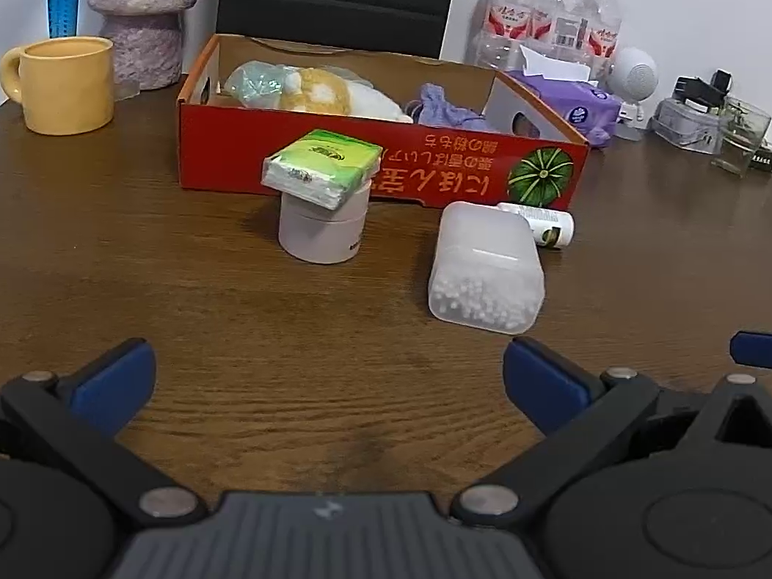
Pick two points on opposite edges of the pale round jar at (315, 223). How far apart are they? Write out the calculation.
Real size ≈ 5.5 cm
Endpoints: (278, 223), (364, 223)
Size in pixels = 364 - 278 = 86 px
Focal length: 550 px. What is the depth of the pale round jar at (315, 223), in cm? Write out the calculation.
Depth = focal length × real size / size in pixels = 550 × 5.5 / 86 = 35.2 cm
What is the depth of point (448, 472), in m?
0.219
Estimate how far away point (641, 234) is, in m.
0.454
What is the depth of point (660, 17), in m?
0.720
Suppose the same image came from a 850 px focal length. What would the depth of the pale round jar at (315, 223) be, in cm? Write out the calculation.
Depth = focal length × real size / size in pixels = 850 × 5.5 / 86 = 54.4 cm
